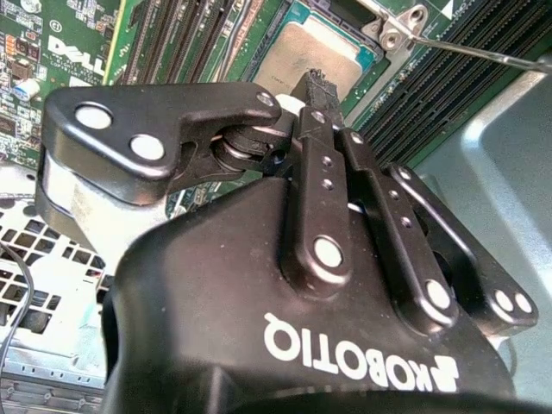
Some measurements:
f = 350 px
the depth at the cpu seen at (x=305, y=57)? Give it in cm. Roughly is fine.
Its depth is about 16 cm.

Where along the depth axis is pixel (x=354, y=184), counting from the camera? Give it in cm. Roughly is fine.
Somewhere near 10 cm.

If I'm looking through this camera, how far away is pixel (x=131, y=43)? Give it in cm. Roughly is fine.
Somewhere near 15 cm.

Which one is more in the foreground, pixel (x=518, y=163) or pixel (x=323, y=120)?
Pixel (x=323, y=120).

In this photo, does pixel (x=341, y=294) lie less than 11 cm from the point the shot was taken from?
Yes.

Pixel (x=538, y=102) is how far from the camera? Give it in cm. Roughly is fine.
The camera is 16 cm from pixel (x=538, y=102).

